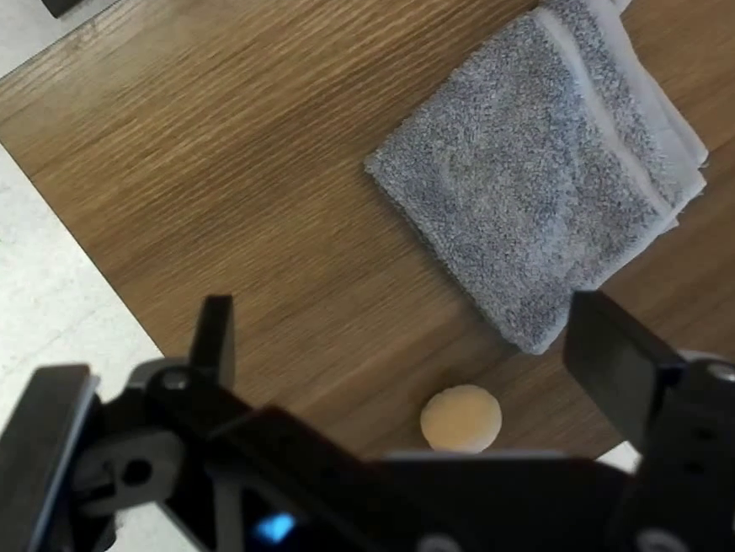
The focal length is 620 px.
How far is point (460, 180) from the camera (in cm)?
39.3
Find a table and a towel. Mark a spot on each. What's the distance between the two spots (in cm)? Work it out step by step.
Table: pixel (199, 163), depth ≈ 38.0 cm
Towel: pixel (527, 173), depth ≈ 39.4 cm
Offset across the image ≈ 20.6 cm
Depth offset = 39.4 - 38.0 = 1.4 cm
Distance = √(offset across the image² + depth offset²) = √(20.6² + 1.4²) = 20.6 cm
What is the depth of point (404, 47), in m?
0.378
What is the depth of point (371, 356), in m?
0.422
